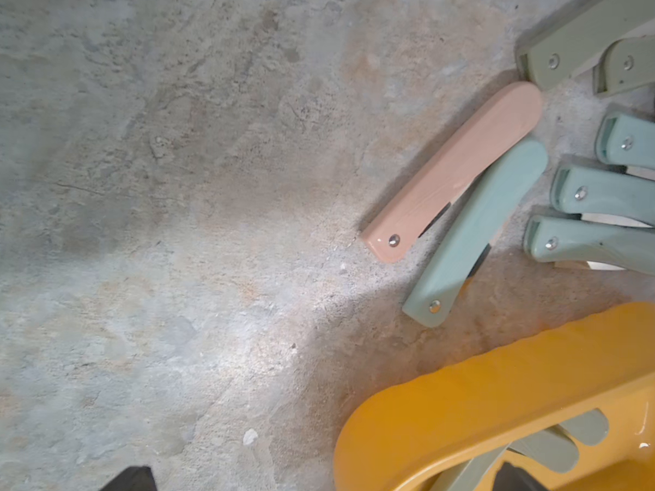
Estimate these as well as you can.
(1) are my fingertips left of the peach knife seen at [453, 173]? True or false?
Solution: True
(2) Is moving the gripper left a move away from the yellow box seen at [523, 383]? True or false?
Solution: True
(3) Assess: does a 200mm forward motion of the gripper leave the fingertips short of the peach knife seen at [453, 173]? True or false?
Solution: False
